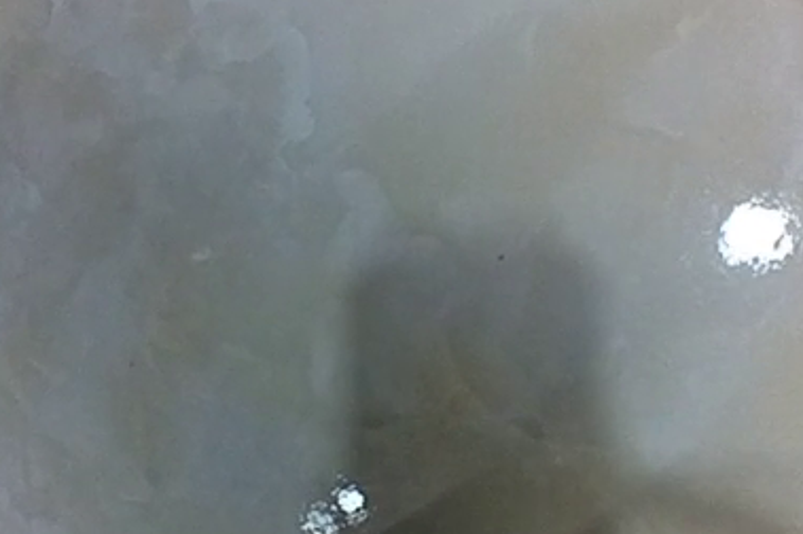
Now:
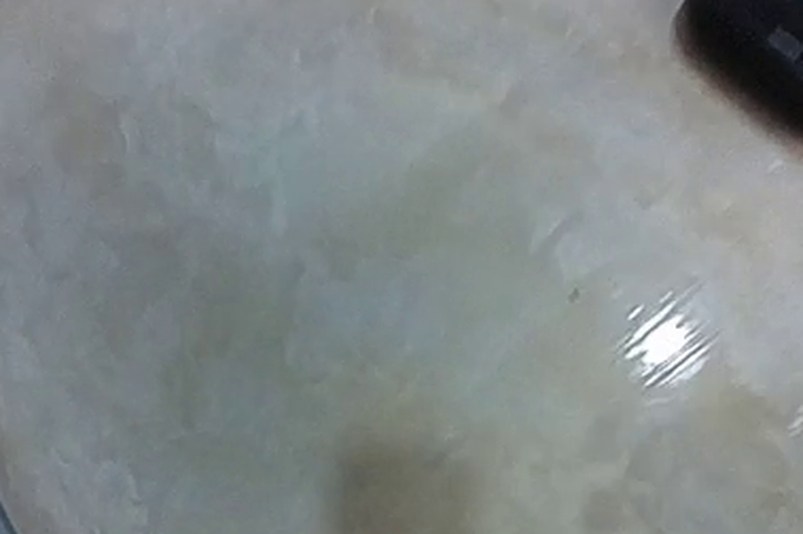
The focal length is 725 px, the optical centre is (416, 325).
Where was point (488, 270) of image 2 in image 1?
[705, 222]
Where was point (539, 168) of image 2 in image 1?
[793, 28]
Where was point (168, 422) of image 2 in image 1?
[124, 473]
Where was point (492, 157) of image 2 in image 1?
[705, 2]
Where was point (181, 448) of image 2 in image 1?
[146, 516]
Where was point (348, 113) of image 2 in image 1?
out of view
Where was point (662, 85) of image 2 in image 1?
out of view
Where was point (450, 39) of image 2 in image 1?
out of view
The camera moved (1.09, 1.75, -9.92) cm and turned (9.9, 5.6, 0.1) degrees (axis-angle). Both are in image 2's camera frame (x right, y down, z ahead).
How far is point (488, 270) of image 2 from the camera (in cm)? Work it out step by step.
Match in image 1: (705, 222)
Lens distortion: too large to triangulate
Estimated depth ≈ 19.8 cm
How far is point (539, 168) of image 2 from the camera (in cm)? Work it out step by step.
Match in image 1: (793, 28)
Lens distortion: too large to triangulate
Estimated depth ≈ 20.0 cm
